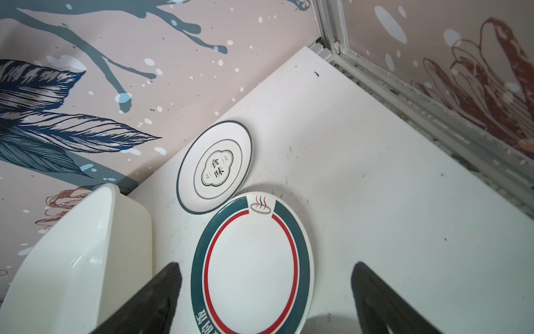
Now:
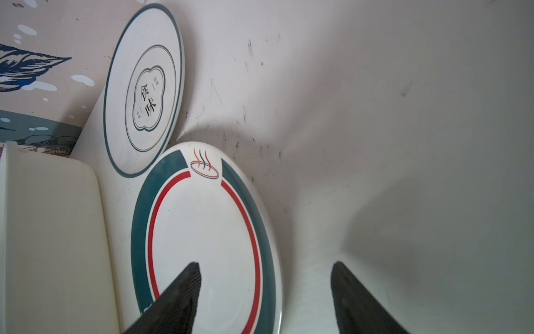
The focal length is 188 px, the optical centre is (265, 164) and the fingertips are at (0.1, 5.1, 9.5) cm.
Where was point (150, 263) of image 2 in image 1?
[205, 278]
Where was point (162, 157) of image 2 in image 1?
[232, 200]
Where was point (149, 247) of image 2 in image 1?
[206, 265]
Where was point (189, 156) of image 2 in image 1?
[251, 200]
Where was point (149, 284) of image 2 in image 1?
[204, 295]
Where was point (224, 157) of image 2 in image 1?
[278, 199]
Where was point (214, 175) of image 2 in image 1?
[267, 211]
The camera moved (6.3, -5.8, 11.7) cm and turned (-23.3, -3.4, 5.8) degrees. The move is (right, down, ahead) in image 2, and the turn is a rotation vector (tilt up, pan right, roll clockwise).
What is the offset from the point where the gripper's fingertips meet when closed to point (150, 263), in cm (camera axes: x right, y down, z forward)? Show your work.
Match in image 1: (205, 278)
Lens distortion: small
Corrected for the turn = (205, 278) rotated by (23.3, 3.4, -5.8) degrees = (231, 193)
Shift in x = 231 - 150 = 81 px
Pixels from centre = 231 - 265 = -34 px
Depth = (focal length · move right - pixels from centre · move ahead) / shift = (188 · 6.3 - (-34) · 11.7) / 81 = (1184.4 - (-397.8)) / 81 = 1582.2 / 81 = 19.5 cm
Right of the camera ≈ -12.0 cm
Down from the camera ≈ 9.6 cm
Offset = (right, down, depth) - fingertips = (-12.0, 9.6, 19.5) - (0.1, 5.1, 9.5) = (-12.1, 4.5, 10.0) cm
If I closed now, would that point be between the fingertips? no
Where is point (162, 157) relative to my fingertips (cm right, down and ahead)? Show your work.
Match in image 1: (232, 200)
Lens distortion: small
Corrected for the turn = (232, 200) rotated by (23.3, 3.4, -5.8) degrees = (243, 125)
Shift in x = 243 - 162 = 81 px
Pixels from centre = 243 - 265 = -22 px
Depth = (focal length · move right - pixels from centre · move ahead) / shift = (188 · 6.3 - (-22) · 11.7) / 81 = (1184.4 - (-257.4)) / 81 = 1441.8 / 81 = 17.8 cm
Right of the camera = (x - centre x) · depth / focal length = (162 - 265) · 17.8 / 188 = -9.8 cm
Down from the camera = (y - centre y) · depth / focal length = (157 - 164) · 17.8 / 188 = -0.7 cm
Offset = (right, down, depth) - fingertips = (-9.8, -0.7, 17.8) - (0.1, 5.1, 9.5) = (-9.9, -5.8, 8.3) cm
If I closed now, would that point be between the fingertips? no
